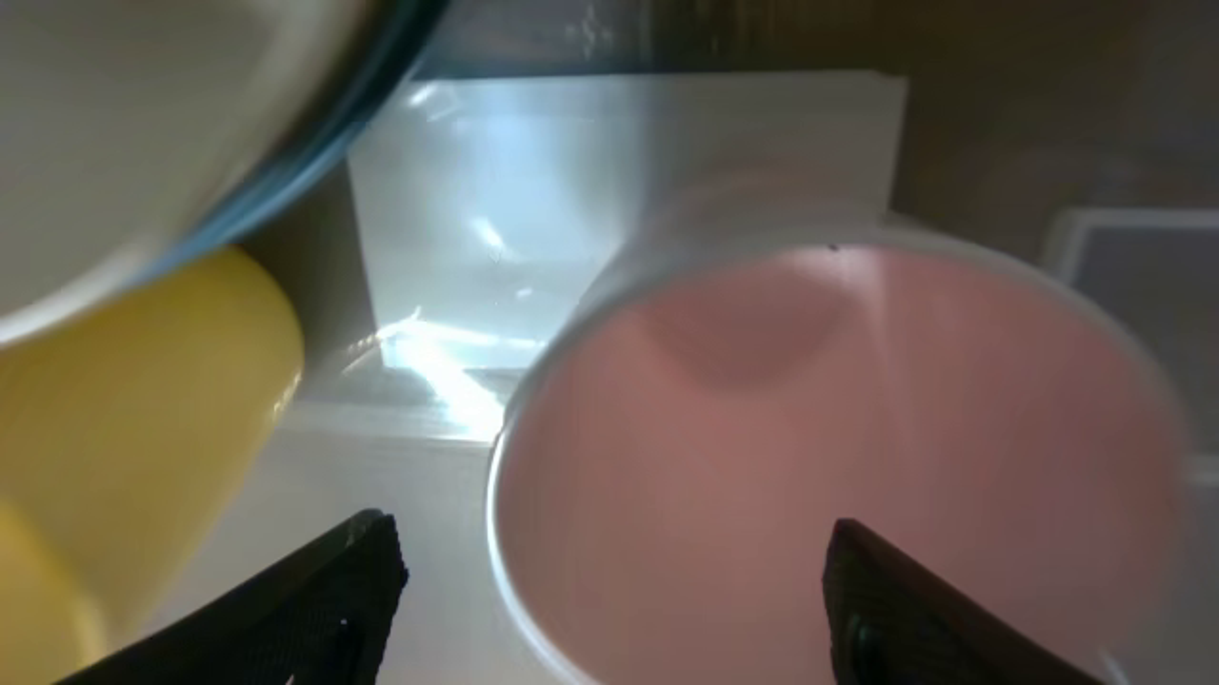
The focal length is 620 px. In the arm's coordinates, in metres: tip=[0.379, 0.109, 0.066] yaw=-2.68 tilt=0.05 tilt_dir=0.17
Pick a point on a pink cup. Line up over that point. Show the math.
Pink cup: pixel (819, 368)
Spot straight below the gripper: (617, 387)
Offset right in the picture: about 0.050 m
Offset up in the picture: about 0.003 m
Picture right, in the arm's axes = (cos(yaw), sin(yaw)) = (cos(-2.68), sin(-2.68)) = (-0.895, -0.445)
Picture up, in the arm's axes = (-sin(yaw), cos(yaw)) = (0.445, -0.895)
Move = offset right * picture right + offset up * picture up = 0.050 * (-0.895, -0.445) + 0.003 * (0.445, -0.895) = (-0.043, -0.025) m
Target = tip + move = (0.379, 0.109) + (-0.043, -0.025) = (0.336, 0.084) m
Distance to move = sqrt((-0.043)^2 + (-0.025)^2) = 0.050 m
Lined up before moving (within 0.02 m)? 0.050 >= 0.02, so no
